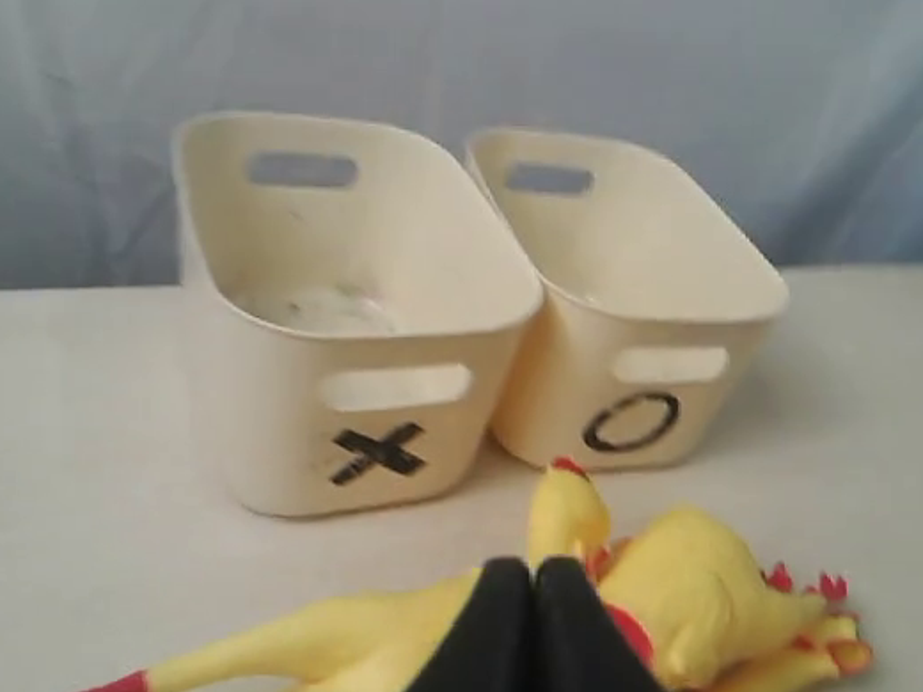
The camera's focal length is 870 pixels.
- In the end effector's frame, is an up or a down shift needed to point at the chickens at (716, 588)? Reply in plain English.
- It's down.
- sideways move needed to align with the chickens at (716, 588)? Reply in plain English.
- Maybe 3.2 inches right.
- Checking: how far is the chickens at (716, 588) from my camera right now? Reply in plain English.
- The chickens at (716, 588) sit about 15.2 inches away.
